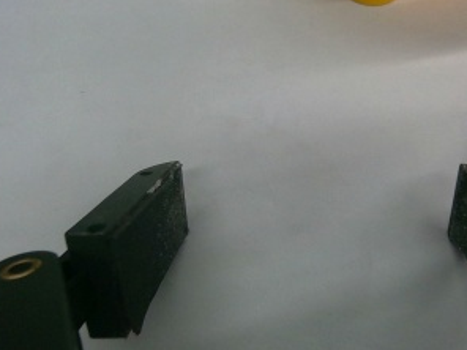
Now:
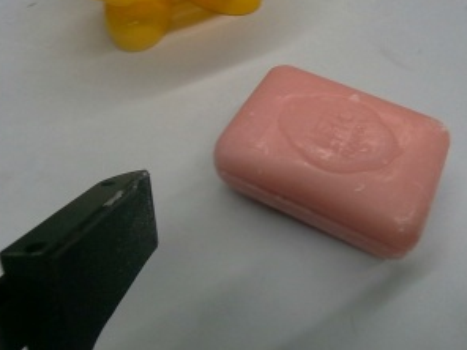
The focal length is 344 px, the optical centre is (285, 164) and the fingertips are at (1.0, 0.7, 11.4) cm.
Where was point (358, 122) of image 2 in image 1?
out of view
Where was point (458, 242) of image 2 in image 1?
out of view
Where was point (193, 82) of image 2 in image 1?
[444, 55]
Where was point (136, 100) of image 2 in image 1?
[377, 62]
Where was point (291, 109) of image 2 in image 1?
out of view
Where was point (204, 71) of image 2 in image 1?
[456, 44]
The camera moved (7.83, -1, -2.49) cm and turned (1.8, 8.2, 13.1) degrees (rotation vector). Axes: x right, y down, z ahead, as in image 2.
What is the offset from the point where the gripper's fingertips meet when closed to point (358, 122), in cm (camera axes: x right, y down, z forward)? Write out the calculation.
Same point in image 1: out of view, so can't triangulate
Depth ≈ 12.3 cm
Right of the camera = (x - centre x) × depth / focal length = (358 - 285) × 12.3 / 344 = 2.6 cm
Down from the camera = (y - centre y) × depth / focal length = (122 - 164) × 12.3 / 344 = -1.5 cm
Offset = (right, down, depth) - fingertips = (2.6, -1.5, 12.3) - (1.0, 0.7, 11.4) = (1.6, -2.2, 0.9) cm
Is that point where the fingertips would close? no
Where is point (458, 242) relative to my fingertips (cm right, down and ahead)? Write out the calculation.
Same point in image 1: out of view, so can't triangulate
Depth ≈ 13.1 cm
Right of the camera = (x - centre x) × depth / focal length = (458 - 285) × 13.1 / 344 = 6.6 cm
Down from the camera = (y - centre y) × depth / focal length = (242 - 164) × 13.1 / 344 = 3.0 cm
Offset = (right, down, depth) - fingertips = (6.6, 3.0, 13.1) - (1.0, 0.7, 11.4) = (5.6, 2.3, 1.7) cm
Is that point where the fingertips would close? no
